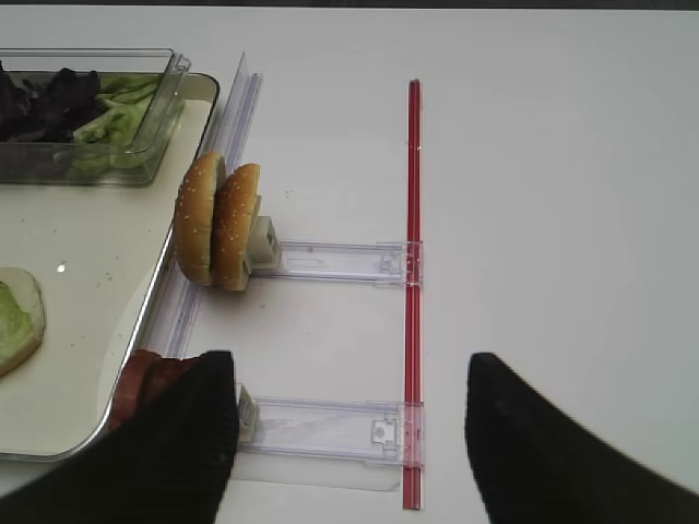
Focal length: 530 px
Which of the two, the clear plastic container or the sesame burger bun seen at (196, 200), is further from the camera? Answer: The clear plastic container.
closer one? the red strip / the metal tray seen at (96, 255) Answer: The red strip.
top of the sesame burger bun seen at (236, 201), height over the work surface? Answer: 81 mm.
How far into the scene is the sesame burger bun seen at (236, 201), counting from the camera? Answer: 346 mm.
